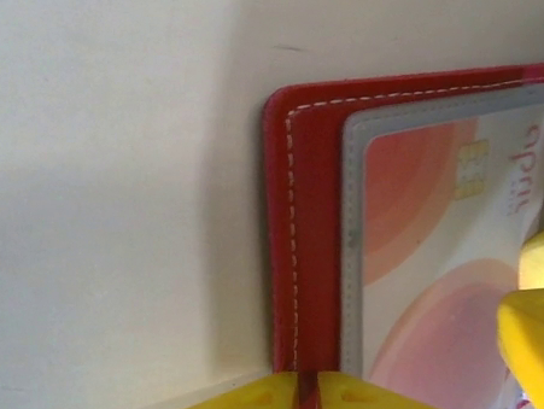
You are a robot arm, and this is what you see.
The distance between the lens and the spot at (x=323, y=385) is 8.1 cm.
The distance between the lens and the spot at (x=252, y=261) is 8.2 cm.
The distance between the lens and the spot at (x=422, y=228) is 9.3 cm.
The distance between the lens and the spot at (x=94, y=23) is 6.1 cm.
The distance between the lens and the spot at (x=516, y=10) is 9.1 cm.
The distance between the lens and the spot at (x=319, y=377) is 8.6 cm.
